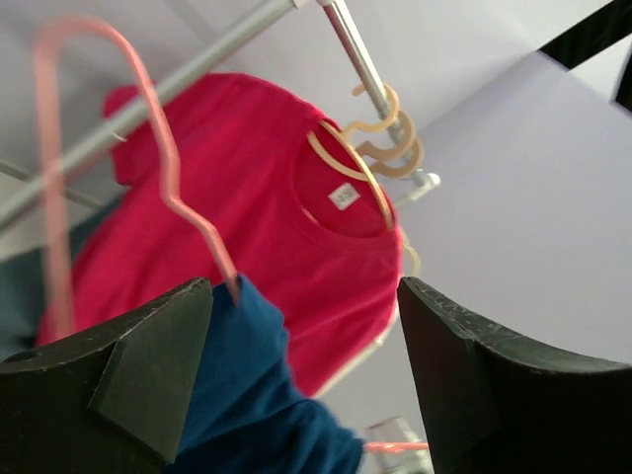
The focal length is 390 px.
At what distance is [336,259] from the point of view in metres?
0.504

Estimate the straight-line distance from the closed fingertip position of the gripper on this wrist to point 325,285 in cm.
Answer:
35.6

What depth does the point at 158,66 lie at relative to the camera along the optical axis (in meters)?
0.585

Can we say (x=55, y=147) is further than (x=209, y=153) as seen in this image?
Yes

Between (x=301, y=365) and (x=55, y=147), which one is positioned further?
(x=55, y=147)

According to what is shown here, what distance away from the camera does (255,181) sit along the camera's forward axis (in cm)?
50.1

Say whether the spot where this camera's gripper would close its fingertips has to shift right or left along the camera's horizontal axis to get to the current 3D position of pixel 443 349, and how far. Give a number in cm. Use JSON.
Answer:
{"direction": "right", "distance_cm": 3.7}

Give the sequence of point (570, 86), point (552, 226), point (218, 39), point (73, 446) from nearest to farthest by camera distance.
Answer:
point (73, 446) < point (218, 39) < point (552, 226) < point (570, 86)

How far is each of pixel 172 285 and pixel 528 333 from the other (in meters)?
0.630

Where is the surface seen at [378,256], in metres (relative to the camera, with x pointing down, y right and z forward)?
(0.018, 0.077, 0.497)

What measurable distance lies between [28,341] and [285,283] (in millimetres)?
295

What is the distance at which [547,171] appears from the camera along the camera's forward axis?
2.550 feet

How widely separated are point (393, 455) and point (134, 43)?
0.603 meters

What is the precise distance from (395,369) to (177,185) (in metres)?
0.604

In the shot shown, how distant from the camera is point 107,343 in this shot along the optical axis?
8.1cm

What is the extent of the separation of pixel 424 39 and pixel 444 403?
786mm

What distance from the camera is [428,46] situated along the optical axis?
750 millimetres

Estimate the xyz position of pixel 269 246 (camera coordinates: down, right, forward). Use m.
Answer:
(0.005, -0.066, 0.512)

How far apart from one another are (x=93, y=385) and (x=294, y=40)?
673mm

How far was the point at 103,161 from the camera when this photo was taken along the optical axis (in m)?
0.645

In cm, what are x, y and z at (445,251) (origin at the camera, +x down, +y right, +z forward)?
(1.9, 27.2, 82.5)

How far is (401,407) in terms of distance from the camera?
811 mm

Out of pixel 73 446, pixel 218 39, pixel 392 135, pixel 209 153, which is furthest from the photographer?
pixel 392 135

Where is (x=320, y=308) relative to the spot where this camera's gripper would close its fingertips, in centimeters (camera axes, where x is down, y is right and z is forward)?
(6.9, 0.8, 35.0)

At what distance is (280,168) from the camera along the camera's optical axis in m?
0.503

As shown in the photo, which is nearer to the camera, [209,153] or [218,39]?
[218,39]

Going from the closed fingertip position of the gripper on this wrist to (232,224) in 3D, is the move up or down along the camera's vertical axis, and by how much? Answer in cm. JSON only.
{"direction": "up", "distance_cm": 4.0}
